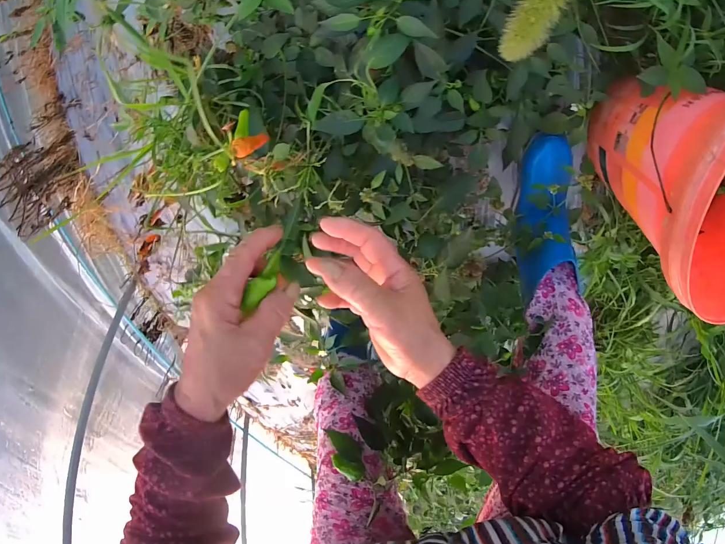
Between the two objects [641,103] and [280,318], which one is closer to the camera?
[280,318]

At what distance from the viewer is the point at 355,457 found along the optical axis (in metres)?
0.40

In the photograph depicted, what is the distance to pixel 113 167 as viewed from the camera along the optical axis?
652 mm

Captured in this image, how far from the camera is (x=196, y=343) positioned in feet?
0.76

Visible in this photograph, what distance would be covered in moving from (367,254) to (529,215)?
1.105 ft

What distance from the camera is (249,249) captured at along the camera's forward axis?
257mm

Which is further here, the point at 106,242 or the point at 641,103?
the point at 106,242

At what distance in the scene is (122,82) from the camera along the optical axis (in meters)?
0.54

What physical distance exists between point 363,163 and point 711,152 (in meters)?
0.44

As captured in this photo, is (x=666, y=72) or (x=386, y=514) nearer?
(x=666, y=72)

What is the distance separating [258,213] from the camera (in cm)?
57.1

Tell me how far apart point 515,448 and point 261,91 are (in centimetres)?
53.4

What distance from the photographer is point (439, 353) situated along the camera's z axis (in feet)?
0.87

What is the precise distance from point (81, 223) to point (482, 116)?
1.01 m

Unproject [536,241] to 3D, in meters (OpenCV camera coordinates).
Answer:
(0.247, -0.043, 0.463)

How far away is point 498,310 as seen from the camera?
422 millimetres

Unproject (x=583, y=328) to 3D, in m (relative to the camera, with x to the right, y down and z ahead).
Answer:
(0.273, 0.074, 0.379)

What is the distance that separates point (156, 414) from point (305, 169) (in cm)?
30.8

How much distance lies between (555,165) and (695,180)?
0.26m

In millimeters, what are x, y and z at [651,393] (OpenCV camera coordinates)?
(954, 431, 855)

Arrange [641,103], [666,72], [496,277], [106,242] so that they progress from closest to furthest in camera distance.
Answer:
[666,72] < [641,103] < [496,277] < [106,242]

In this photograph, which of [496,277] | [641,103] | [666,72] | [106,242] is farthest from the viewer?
[106,242]

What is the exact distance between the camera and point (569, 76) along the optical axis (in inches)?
15.19
